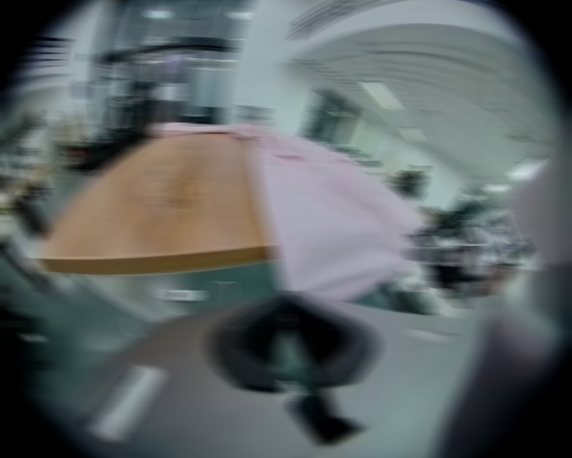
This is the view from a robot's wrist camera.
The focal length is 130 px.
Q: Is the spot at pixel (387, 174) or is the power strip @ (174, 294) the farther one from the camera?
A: The spot at pixel (387, 174).
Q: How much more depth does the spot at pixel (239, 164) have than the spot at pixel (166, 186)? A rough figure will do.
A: It's 9 cm deeper.
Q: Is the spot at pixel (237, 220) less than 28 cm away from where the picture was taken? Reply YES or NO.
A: YES
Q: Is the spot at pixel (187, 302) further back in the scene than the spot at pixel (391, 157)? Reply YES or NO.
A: NO
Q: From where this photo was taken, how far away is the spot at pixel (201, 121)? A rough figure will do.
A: Looks like 246 cm.
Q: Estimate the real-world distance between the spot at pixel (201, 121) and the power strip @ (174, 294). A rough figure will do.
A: Around 374 cm, point to point.
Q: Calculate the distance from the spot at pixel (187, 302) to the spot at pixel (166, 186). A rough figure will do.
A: Approximately 84 cm.
